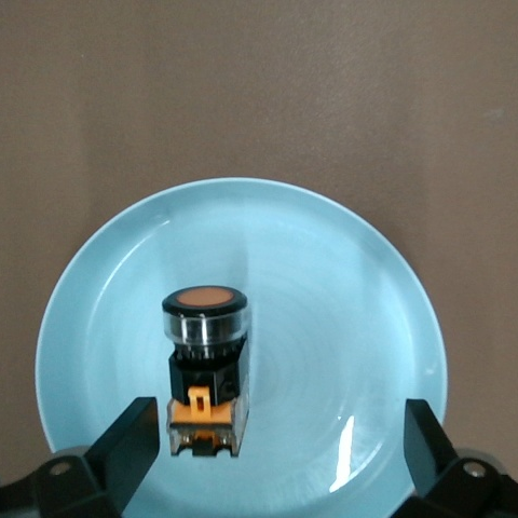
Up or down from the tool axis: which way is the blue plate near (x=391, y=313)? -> up
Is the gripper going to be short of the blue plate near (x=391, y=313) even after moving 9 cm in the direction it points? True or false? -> False
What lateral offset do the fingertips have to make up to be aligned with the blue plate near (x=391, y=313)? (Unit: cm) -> 5.0 right
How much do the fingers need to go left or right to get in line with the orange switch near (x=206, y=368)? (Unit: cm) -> 3.1 left
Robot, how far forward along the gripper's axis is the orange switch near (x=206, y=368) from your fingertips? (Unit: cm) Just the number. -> 0.7
